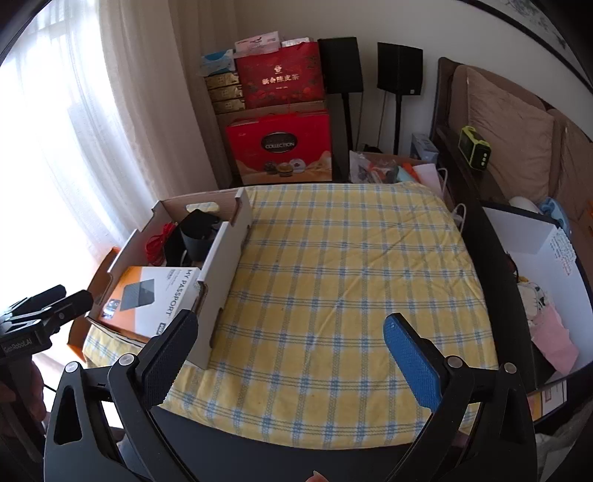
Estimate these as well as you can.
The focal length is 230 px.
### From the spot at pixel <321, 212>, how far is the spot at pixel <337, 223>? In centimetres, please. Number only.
3.7

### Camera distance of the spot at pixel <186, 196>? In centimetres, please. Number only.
35.9

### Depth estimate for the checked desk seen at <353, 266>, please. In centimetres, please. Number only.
28.6

